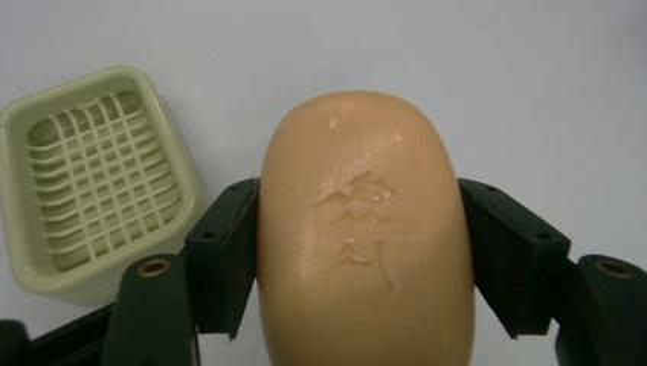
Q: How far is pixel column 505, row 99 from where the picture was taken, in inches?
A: Around 9.1 inches.
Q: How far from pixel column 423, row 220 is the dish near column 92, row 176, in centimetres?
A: Around 18.6 centimetres.
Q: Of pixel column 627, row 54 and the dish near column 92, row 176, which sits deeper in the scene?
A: Pixel column 627, row 54.
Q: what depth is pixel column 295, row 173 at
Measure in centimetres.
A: Around 8.3 centimetres.
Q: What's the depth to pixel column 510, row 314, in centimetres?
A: Around 7.2 centimetres.
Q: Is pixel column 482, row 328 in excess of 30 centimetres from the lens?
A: No.
